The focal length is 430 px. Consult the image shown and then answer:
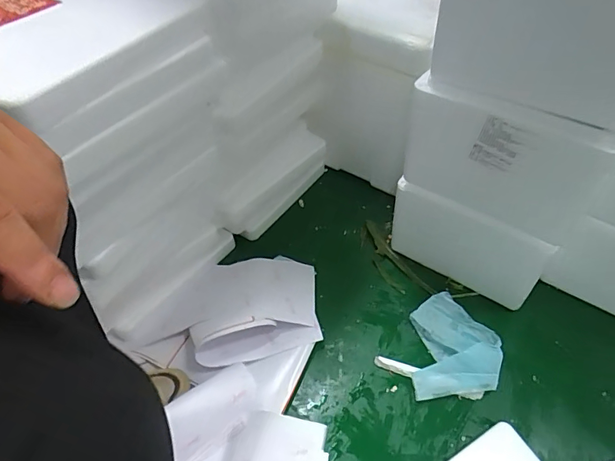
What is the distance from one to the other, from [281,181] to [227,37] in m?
0.316

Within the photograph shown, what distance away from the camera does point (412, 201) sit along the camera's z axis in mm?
704

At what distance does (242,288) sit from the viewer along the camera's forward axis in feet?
2.481

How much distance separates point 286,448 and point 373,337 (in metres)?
0.218

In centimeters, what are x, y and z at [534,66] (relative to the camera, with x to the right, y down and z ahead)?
(40.7, -29.5, 74.0)

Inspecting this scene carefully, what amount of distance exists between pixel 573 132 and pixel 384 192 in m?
0.469

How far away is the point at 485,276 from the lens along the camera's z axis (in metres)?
0.706

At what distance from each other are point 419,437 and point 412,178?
38.9 cm

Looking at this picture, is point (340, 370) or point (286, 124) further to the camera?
point (286, 124)

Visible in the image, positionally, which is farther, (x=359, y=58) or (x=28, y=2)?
(x=359, y=58)

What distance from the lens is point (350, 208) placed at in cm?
91.3

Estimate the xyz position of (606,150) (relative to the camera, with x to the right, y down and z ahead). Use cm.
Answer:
(33.5, -9.0, 45.7)

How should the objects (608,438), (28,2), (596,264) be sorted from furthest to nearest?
(596,264)
(608,438)
(28,2)

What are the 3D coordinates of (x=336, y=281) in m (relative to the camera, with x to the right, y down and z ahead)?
(0.054, 0.095, 0.790)

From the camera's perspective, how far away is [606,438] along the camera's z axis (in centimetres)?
58.2

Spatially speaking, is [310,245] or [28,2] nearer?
[28,2]

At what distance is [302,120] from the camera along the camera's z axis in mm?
845

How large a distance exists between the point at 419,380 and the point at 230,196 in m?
0.426

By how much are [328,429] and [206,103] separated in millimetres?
478

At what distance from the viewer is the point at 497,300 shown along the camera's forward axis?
71.8cm

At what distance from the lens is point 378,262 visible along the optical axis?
0.798 metres

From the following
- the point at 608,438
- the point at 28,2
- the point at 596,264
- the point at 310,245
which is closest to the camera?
the point at 28,2

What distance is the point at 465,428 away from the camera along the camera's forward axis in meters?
0.600
